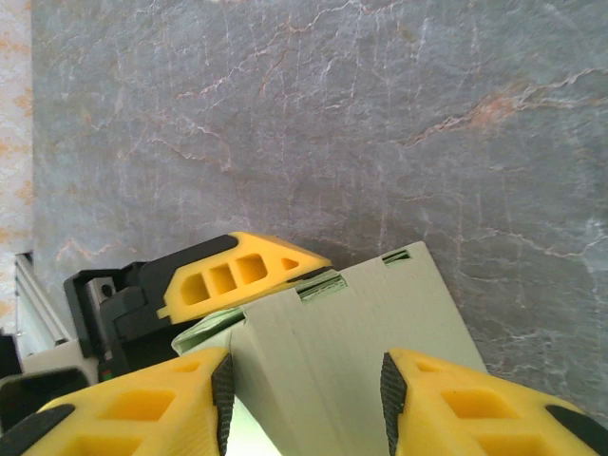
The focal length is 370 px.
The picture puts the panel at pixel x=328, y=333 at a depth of 105 mm.
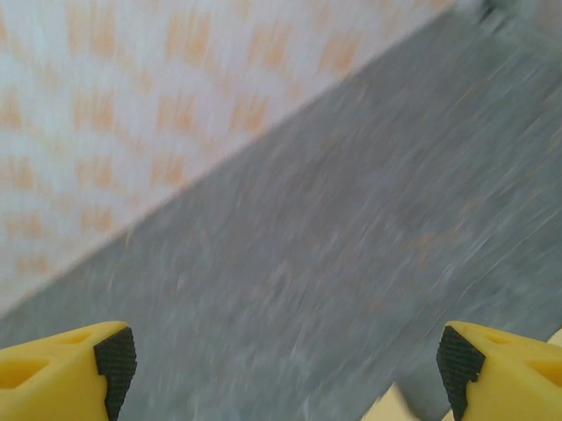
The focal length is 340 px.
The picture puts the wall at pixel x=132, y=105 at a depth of 412 mm.
